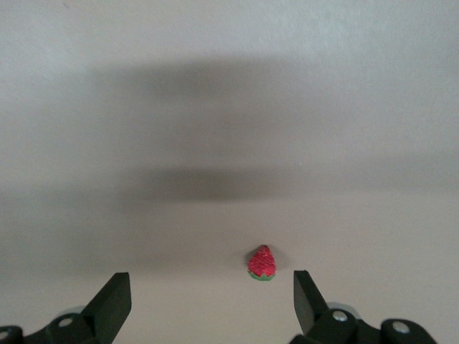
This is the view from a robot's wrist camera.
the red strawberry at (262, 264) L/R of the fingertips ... Right
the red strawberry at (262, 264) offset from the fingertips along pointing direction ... 13.0 centimeters
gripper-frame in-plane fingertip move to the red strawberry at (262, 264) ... Right: 4.5 centimeters and down: 5.5 centimeters
